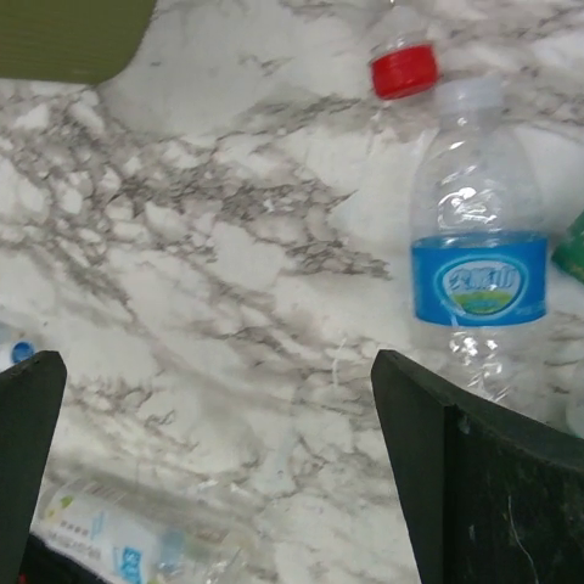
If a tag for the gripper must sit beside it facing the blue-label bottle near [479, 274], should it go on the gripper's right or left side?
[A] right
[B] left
A
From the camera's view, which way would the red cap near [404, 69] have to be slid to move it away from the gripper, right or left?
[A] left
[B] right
B
